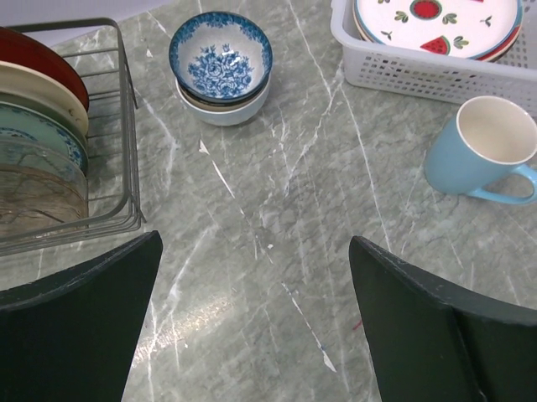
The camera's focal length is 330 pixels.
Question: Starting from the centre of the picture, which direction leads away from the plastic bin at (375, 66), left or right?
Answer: left

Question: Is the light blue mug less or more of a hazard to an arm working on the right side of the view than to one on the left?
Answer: more

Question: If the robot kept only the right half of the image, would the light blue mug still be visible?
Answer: yes

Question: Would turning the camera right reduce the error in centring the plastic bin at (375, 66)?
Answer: yes

